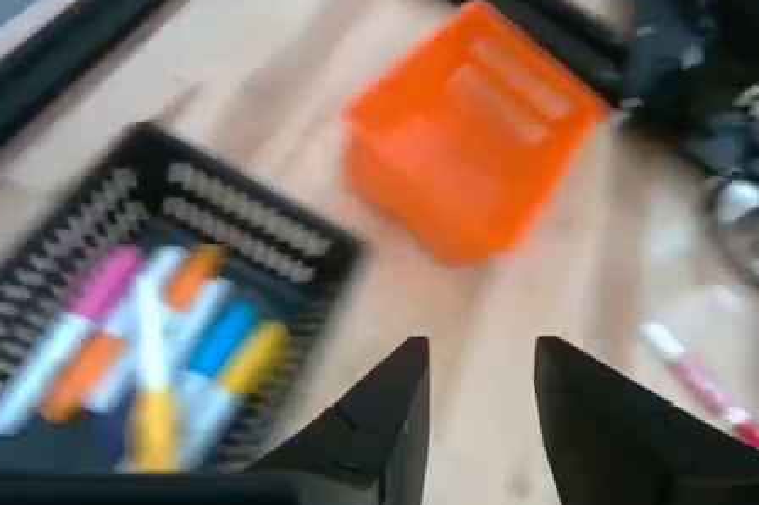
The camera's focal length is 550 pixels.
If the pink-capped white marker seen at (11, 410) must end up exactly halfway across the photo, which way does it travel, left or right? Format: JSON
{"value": "right"}

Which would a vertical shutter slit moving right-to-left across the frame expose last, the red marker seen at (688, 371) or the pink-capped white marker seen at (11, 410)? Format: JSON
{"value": "the pink-capped white marker"}

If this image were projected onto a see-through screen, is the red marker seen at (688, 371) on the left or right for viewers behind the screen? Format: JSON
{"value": "left"}

